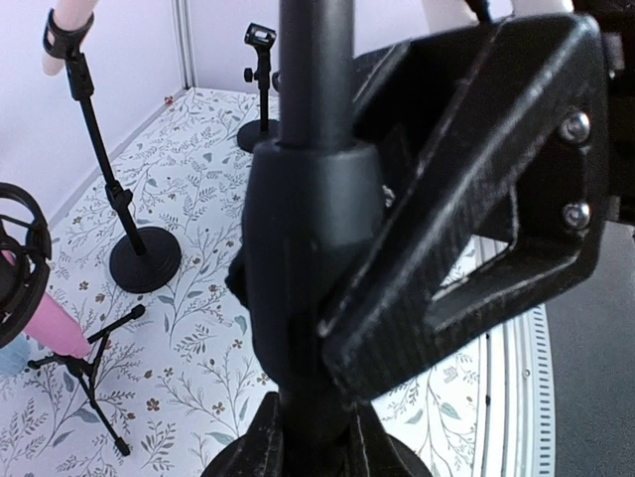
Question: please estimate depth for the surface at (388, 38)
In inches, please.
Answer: 26.2 inches

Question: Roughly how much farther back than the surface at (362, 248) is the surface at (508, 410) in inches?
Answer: 11.6 inches

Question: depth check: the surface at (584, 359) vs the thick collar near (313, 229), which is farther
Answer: the surface at (584, 359)

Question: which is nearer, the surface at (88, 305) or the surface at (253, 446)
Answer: the surface at (253, 446)

